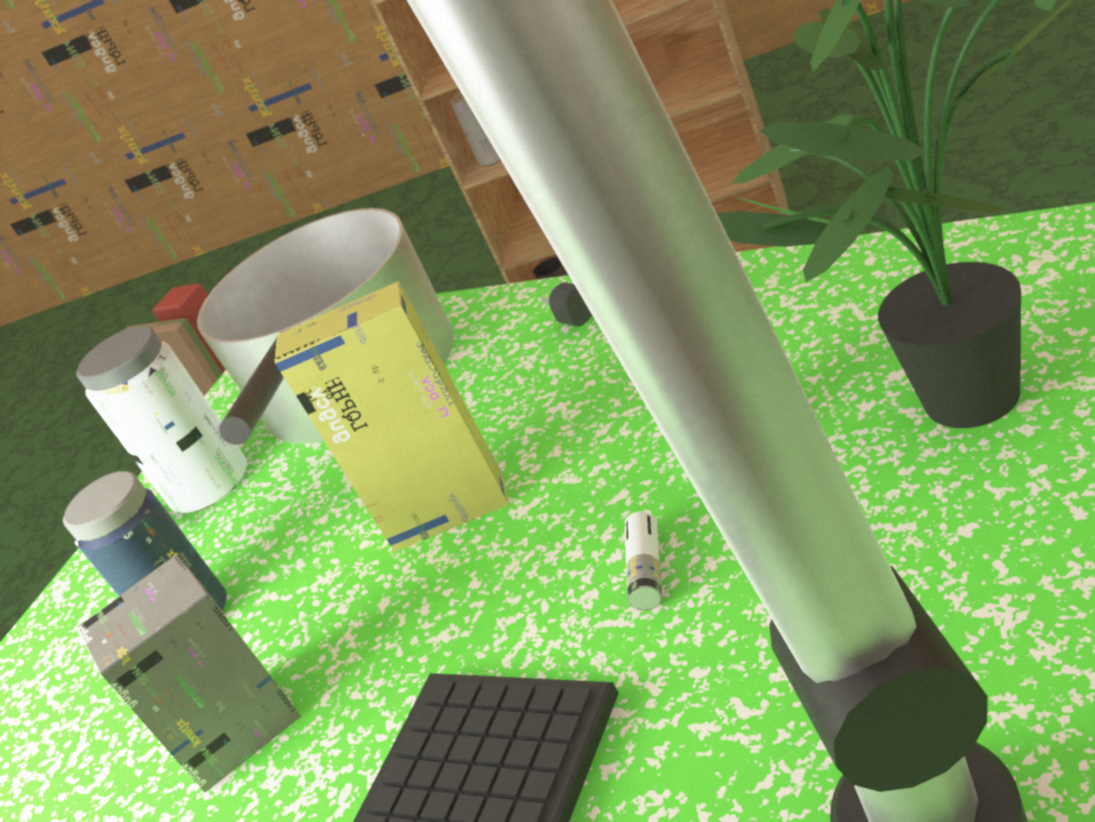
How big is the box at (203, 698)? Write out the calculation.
True span: about 13.3 cm
Endpoints: (123, 593), (249, 758)
Span in the image = sqrt((249 - 123)^2 + (758 - 593)^2) = 208 px
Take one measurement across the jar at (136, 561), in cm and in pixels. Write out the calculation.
True span: about 6.1 cm
Endpoints: (108, 583), (179, 529)
Span in the image = sqrt((179 - 108)^2 + (583 - 529)^2) = 89 px
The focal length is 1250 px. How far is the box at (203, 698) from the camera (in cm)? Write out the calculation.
Distance from the camera = focal length * true span / span in the image = 1250 * 13.3 / 208 = 79.9 cm
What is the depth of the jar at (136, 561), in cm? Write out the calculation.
Distance from the camera = focal length * true span / span in the image = 1250 * 6.1 / 89 = 85.7 cm
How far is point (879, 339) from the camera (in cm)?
89.7
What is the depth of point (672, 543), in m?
0.812
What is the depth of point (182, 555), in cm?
90.8
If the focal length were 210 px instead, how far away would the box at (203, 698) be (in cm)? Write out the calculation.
Distance from the camera = focal length * true span / span in the image = 210 * 13.3 / 208 = 13.4 cm
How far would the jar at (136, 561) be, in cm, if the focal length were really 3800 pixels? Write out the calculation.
Distance from the camera = focal length * true span / span in the image = 3800 * 6.1 / 89 = 260.4 cm
